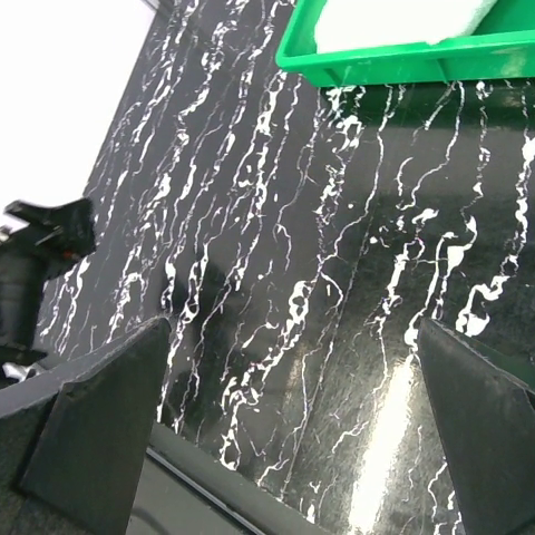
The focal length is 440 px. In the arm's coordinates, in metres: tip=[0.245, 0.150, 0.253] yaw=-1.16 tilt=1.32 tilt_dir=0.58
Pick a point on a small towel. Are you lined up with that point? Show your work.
Small towel: pixel (351, 25)
Going straight down, the gripper lands at: (470, 398)
Gap right in the picture ≈ -0.040 m
Gap up in the picture ≈ 0.353 m
Picture right, in the arm's axes = (cos(yaw), sin(yaw)) = (cos(-1.16), sin(-1.16)) = (0.399, -0.917)
Picture up, in the arm's axes = (-sin(yaw), cos(yaw)) = (0.917, 0.399)
Move = gap right × picture right + gap up × picture up = -0.040 × (0.399, -0.917) + 0.353 × (0.917, 0.399) = (0.308, 0.178) m
Goal = tip + move = (0.245, 0.150) + (0.308, 0.178) = (0.553, 0.328) m
Distance to move = √(0.308² + 0.178²) = 0.356 m
Lined up (within 0.02 m)? 0.356 ≥ 0.02, so no
